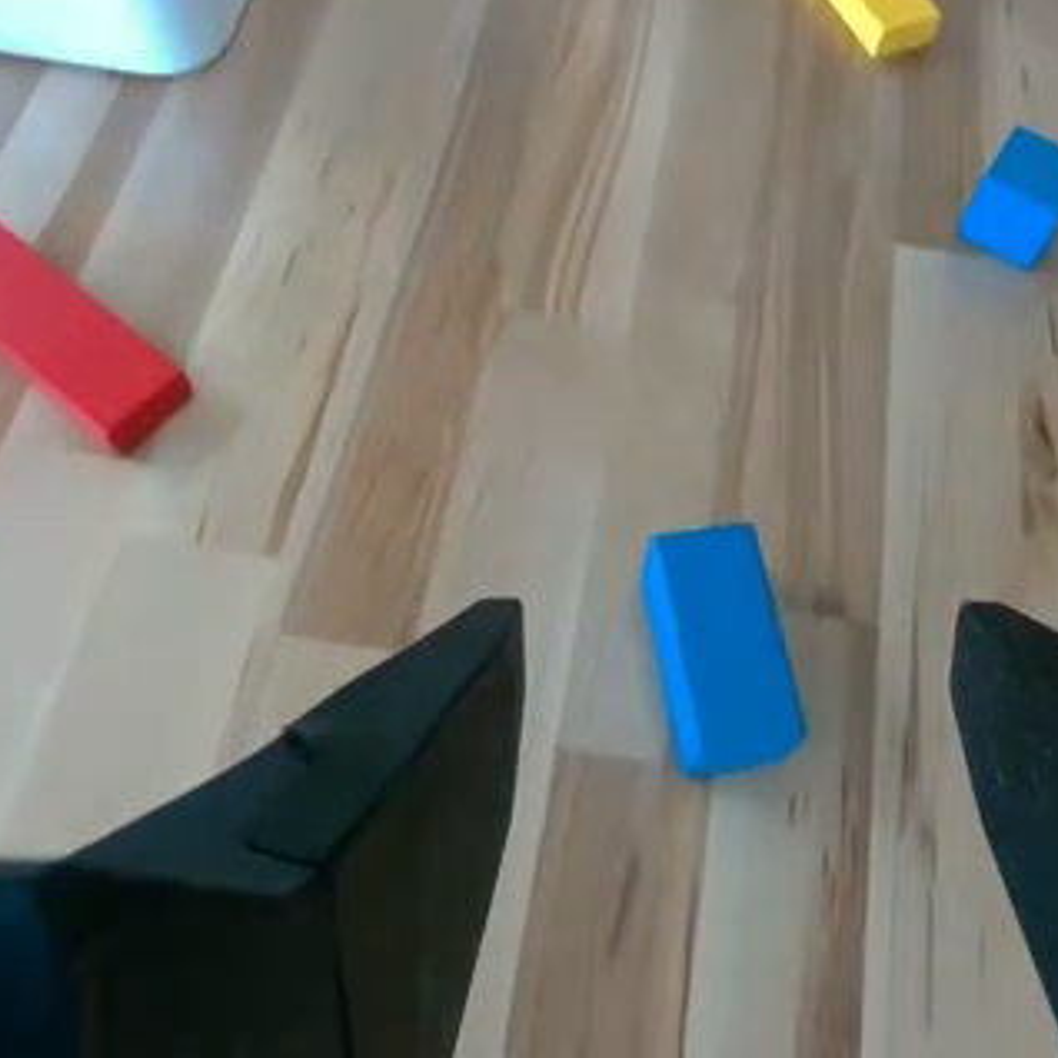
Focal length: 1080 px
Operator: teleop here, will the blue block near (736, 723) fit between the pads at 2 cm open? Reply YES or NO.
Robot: NO
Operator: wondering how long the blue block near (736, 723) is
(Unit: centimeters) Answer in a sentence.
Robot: Physically, the blue block near (736, 723) is about 6.3 cm in length.
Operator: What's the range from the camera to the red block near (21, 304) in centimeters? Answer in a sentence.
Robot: The red block near (21, 304) appears at a camera distance of 32.5 cm.
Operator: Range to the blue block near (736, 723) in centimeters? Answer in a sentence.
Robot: From where the picture was taken, the blue block near (736, 723) is about 27.2 cm away.
